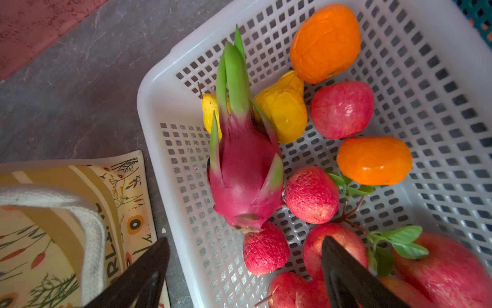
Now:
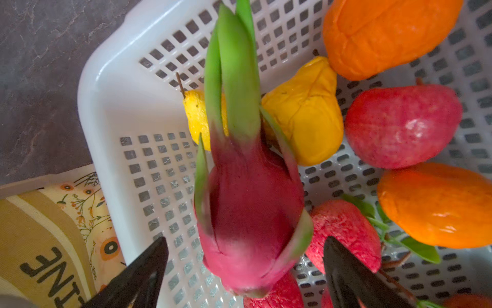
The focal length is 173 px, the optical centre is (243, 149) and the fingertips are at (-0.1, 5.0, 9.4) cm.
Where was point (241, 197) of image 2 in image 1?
[238, 150]
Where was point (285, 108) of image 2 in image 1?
[266, 100]
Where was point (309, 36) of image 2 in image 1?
[284, 59]
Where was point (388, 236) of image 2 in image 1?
[347, 191]
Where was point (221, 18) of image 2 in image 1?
[226, 48]
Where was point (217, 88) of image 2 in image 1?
[224, 86]
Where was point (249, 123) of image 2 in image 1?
[242, 105]
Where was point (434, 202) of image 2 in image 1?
[361, 150]
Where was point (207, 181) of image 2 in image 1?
[217, 143]
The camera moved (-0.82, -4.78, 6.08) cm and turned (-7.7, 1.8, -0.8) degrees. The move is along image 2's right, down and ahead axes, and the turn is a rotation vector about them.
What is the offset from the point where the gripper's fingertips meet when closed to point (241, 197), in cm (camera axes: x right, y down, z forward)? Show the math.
In image 1: (238, 150)
Lens distortion: small
Without the rotation = (238, 150) rotated by (7.7, -1.8, 0.8) degrees = (233, 127)
Parallax in y = 127 − 197 = -70 px
Pixels from centre = 127 − 149 = -22 px
Depth = (focal length × move down − pixels from centre × move ahead) ÷ parallax = (173 × (-4.78) − (-22) × 6.08) ÷ (-70) = (-826.94 − (-133.76)) ÷ (-70) = -693.18 ÷ (-70) = 9.9 cm
Right of the camera ≈ -0.1 cm
Down from the camera ≈ 2.5 cm
From the fingertips = (right, down, depth) − fingertips = (-0.1, 2.5, 9.9) − (-0.1, 5.0, 9.4) = (0.0, -2.5, 0.5) cm
Between the fingers? no
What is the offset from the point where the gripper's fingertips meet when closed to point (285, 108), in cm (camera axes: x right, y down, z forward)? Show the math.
In image 1: (266, 100)
Lens distortion: small, but non-square pixels can throw off triangulation
Depth by eye ≈ 11.9 cm
Right of the camera ≈ 2.9 cm
Down from the camera ≈ -2.6 cm
From the fingertips = (right, down, depth) − fingertips = (2.9, -2.6, 11.9) − (-0.1, 5.0, 9.4) = (3.0, -7.6, 2.5) cm
Between the fingers? no
